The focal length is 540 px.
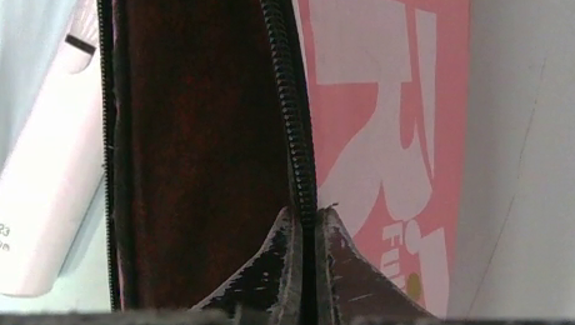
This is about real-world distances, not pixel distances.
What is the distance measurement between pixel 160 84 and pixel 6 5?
1.416ft

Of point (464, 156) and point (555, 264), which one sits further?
point (464, 156)

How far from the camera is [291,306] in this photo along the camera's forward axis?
3.28 inches

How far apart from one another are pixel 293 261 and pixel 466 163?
0.706 ft

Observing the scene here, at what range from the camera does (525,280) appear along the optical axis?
27.3cm

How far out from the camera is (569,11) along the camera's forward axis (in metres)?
0.278

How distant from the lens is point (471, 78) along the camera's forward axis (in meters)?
0.299

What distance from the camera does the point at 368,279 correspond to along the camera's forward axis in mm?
93

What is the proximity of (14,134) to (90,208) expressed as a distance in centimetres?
12.1

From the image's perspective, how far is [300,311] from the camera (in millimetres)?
85

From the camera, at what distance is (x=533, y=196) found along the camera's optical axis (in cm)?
27.6

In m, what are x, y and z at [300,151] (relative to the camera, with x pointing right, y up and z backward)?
(0.003, 0.003, -0.130)

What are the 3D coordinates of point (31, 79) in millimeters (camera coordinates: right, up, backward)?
(-226, 74, -483)

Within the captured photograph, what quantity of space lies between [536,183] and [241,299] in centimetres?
23.5

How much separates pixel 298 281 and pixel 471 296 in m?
0.220

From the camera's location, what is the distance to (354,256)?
0.346 feet

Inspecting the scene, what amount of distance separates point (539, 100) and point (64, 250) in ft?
1.125

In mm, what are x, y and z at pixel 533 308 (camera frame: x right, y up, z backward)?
(126, -74, -269)

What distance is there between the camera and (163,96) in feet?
0.560
